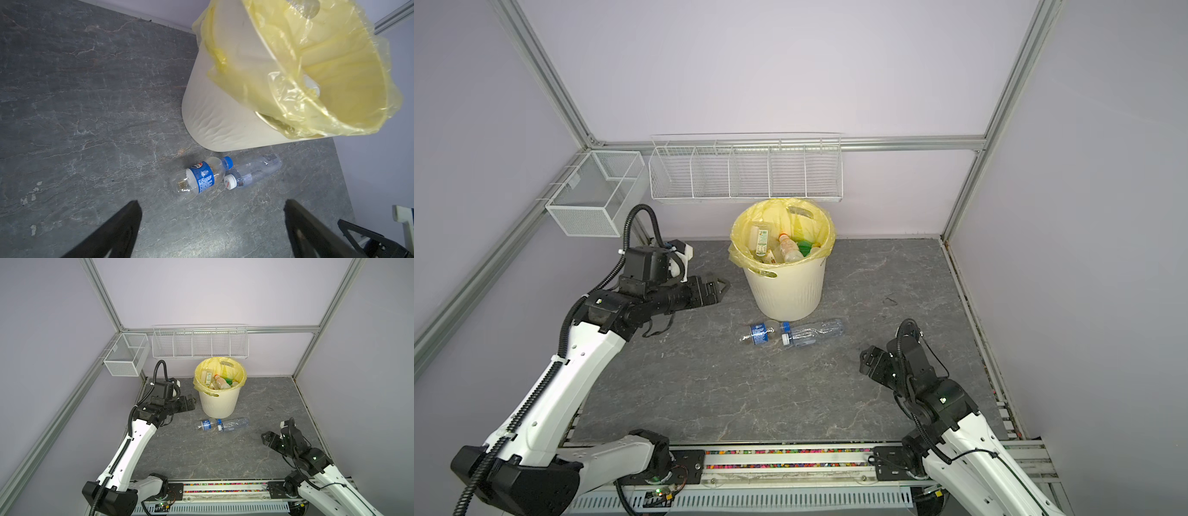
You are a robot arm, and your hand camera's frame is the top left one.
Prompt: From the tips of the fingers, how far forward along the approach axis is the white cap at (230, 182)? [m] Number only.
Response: 0.20

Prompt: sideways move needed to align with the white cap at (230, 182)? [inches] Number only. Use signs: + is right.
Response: 2

